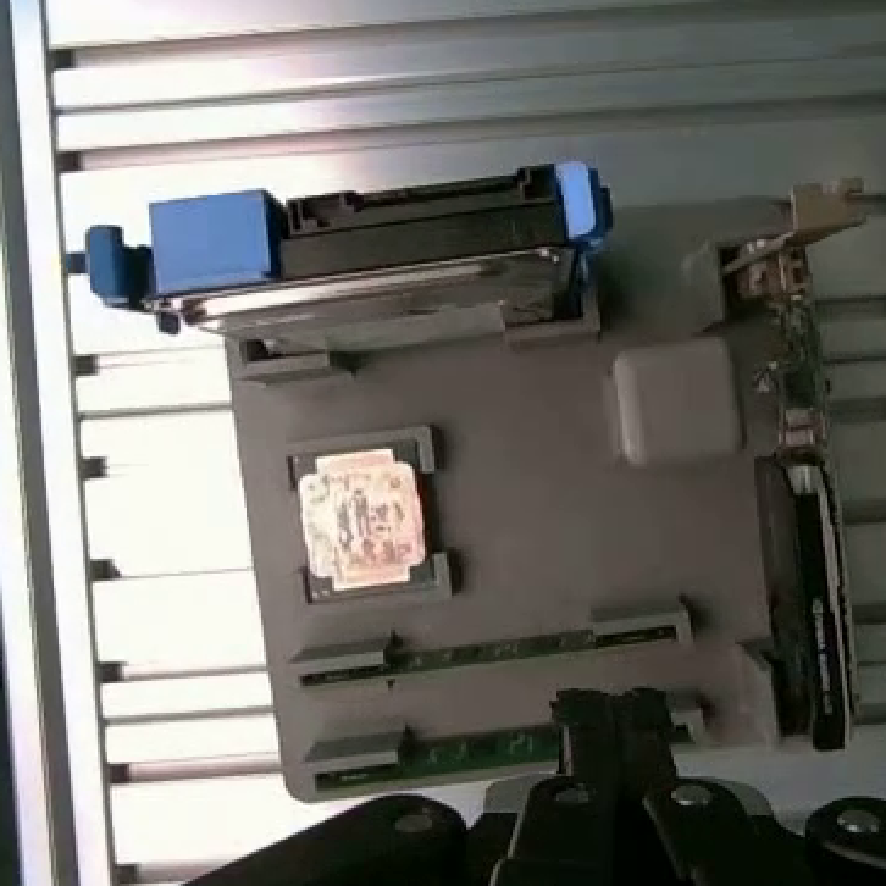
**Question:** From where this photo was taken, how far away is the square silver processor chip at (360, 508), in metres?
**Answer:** 0.350

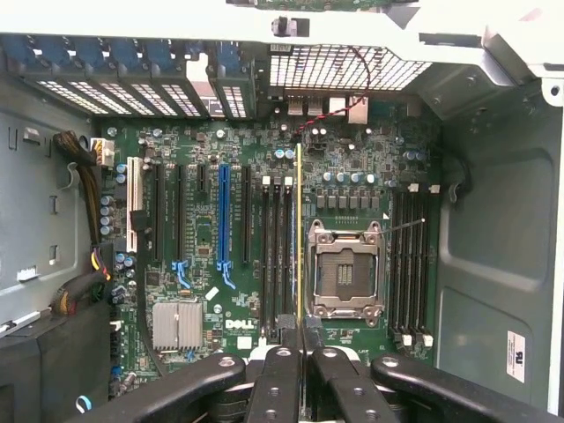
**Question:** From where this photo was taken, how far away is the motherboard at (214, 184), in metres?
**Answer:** 0.326

